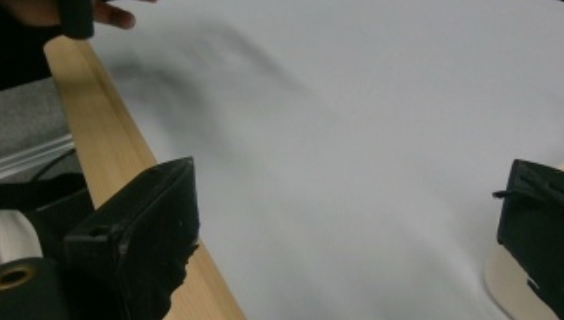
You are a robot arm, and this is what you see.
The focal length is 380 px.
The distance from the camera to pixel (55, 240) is 13 inches.
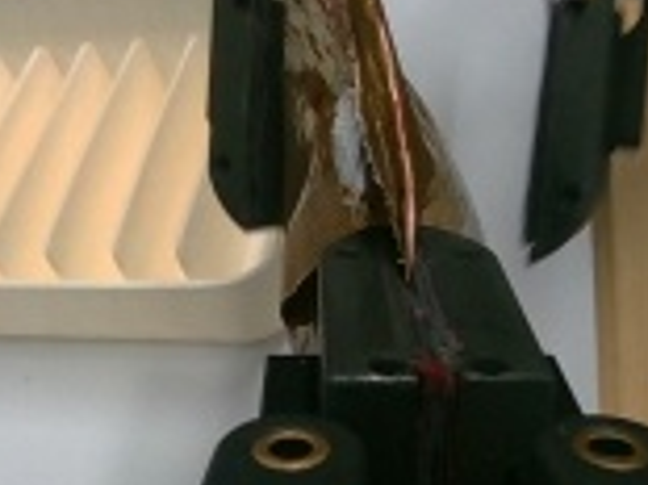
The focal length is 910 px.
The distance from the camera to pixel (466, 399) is 3 inches.
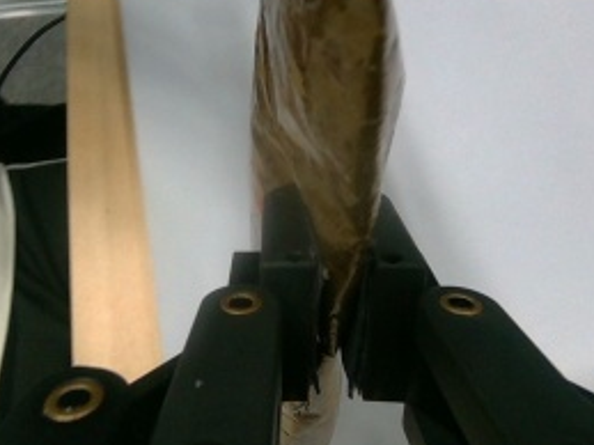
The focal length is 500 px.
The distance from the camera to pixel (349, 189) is 3 inches.
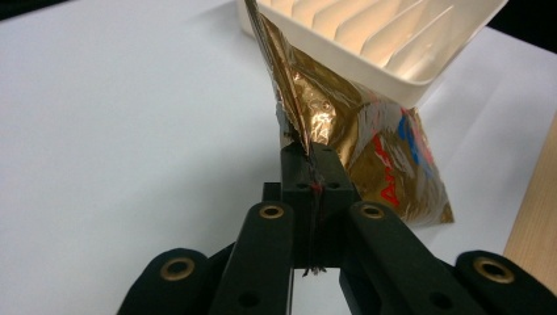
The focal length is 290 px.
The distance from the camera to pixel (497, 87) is 12 inches.
